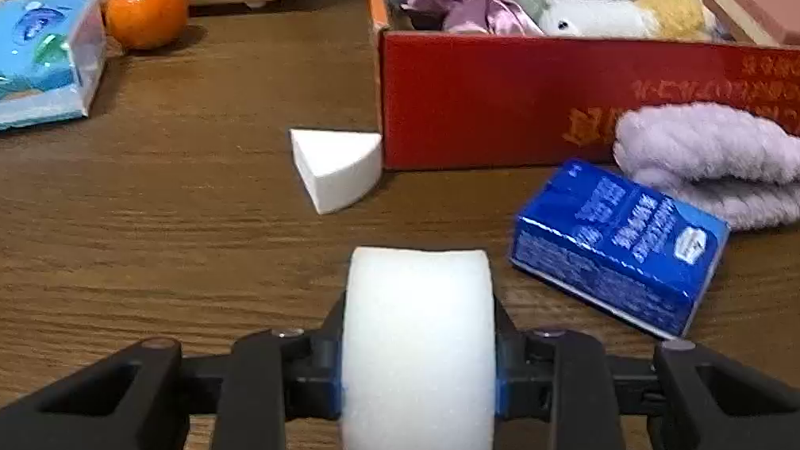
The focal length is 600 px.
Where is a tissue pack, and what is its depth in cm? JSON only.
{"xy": [25, 61], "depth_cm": 29.1}
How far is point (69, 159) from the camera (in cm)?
28.7
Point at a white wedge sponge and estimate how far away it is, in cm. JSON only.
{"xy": [417, 344], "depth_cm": 10.6}
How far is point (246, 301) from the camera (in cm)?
21.2
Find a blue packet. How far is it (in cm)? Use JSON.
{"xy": [625, 248], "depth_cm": 20.2}
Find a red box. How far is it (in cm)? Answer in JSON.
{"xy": [462, 101], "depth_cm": 26.5}
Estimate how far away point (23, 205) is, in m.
0.251
